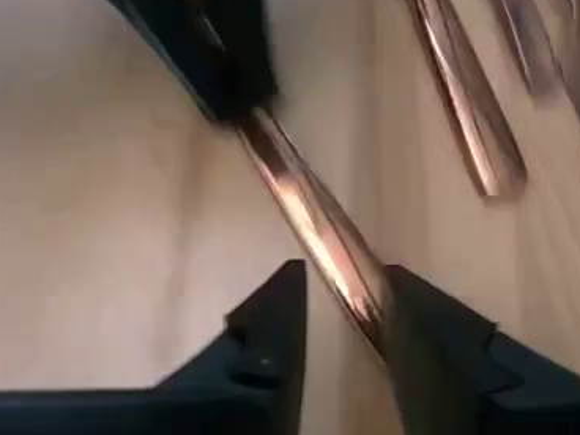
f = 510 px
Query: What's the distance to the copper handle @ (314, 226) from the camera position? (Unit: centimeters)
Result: About 14.0 centimeters
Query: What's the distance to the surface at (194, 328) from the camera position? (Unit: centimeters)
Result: About 13.1 centimeters
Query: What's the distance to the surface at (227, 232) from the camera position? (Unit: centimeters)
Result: About 14.0 centimeters
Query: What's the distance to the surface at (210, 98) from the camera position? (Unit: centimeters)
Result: About 15.2 centimeters
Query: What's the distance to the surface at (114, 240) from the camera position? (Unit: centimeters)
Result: About 13.9 centimeters
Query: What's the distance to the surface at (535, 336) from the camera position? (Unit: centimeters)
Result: About 13.0 centimeters
